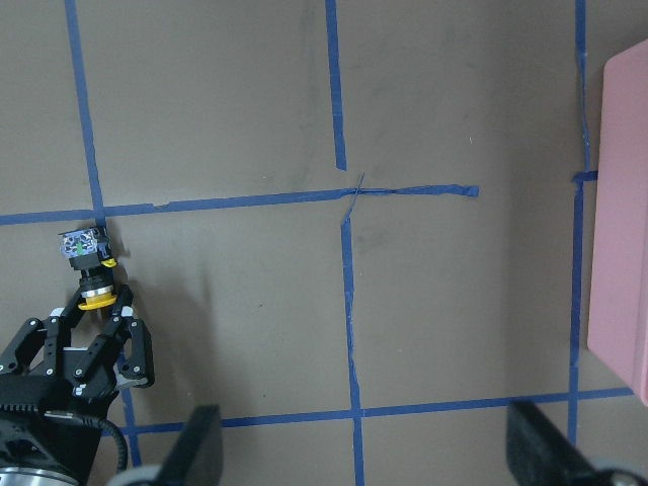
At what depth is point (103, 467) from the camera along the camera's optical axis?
0.511m

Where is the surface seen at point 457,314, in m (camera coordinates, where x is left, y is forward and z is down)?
(-0.137, 0.487, 0.072)

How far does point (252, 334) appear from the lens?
48.8 centimetres

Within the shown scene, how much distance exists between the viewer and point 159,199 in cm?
46.4

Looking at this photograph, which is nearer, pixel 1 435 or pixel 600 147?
pixel 1 435

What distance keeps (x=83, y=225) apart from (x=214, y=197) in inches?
5.26

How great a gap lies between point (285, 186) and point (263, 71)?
11.0 centimetres

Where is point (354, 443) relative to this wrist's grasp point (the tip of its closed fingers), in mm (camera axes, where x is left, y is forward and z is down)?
(-20, 349, 159)

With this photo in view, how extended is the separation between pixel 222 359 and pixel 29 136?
29.0cm

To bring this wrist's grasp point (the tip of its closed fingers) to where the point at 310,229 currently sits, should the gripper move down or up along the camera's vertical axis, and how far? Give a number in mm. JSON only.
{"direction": "up", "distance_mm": 73}

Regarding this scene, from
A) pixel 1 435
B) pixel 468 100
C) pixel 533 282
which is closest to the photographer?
pixel 1 435

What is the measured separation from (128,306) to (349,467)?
0.291m

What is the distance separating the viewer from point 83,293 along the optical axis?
446mm

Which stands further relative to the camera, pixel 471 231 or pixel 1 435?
pixel 471 231

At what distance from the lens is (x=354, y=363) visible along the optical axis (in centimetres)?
49.5

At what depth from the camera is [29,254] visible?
47.2 centimetres

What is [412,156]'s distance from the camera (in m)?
0.461

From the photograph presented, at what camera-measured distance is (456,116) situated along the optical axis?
45.5 cm

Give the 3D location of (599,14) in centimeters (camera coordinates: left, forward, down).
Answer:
(-25.9, 44.1, -21.7)

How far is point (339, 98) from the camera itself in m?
0.450

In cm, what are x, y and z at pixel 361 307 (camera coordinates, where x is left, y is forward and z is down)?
(-3.8, 48.5, 6.5)

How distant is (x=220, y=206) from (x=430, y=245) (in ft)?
0.703

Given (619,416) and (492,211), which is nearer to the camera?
(492,211)

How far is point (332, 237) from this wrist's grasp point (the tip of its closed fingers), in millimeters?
319

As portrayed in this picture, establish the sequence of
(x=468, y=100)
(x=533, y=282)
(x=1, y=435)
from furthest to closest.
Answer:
(x=533, y=282) > (x=468, y=100) > (x=1, y=435)

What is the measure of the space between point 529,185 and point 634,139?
96 millimetres

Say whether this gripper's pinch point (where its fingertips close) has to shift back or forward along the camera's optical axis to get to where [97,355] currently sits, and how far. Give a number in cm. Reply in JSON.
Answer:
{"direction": "forward", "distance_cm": 23.1}
